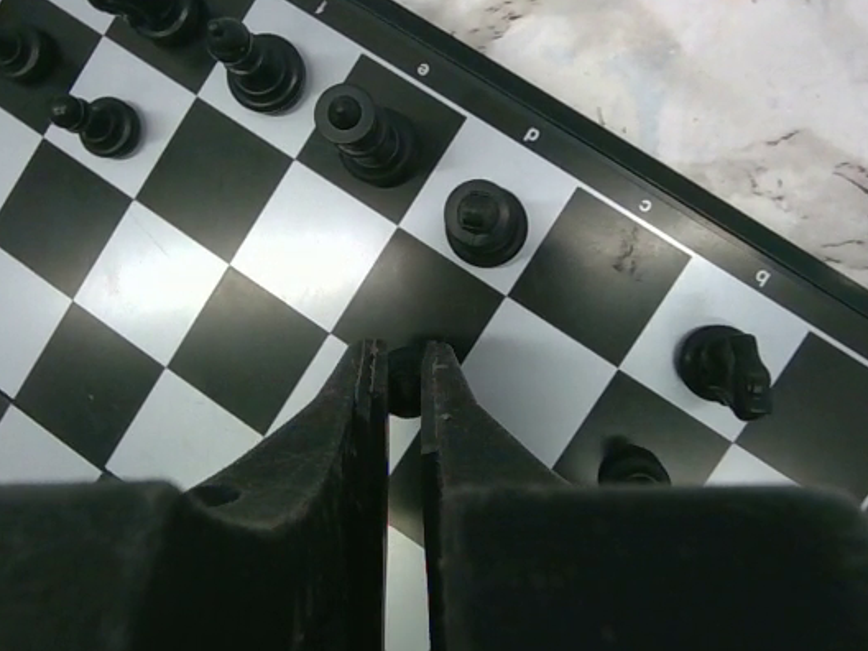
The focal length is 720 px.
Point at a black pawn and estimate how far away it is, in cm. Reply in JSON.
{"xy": [107, 124], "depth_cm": 17.9}
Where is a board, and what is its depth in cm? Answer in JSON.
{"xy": [63, 314], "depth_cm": 18.8}
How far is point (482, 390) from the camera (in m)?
0.173
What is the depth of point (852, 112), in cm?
18.0
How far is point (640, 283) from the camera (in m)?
0.169
